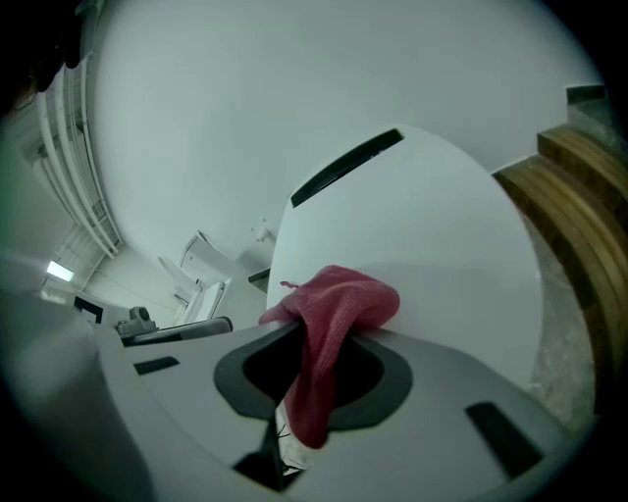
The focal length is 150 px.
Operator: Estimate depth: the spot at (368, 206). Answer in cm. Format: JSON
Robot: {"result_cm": 20.7}
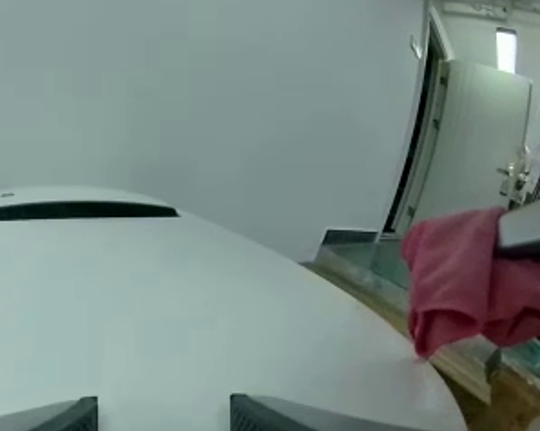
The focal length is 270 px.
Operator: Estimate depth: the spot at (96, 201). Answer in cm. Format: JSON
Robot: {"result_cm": 34.3}
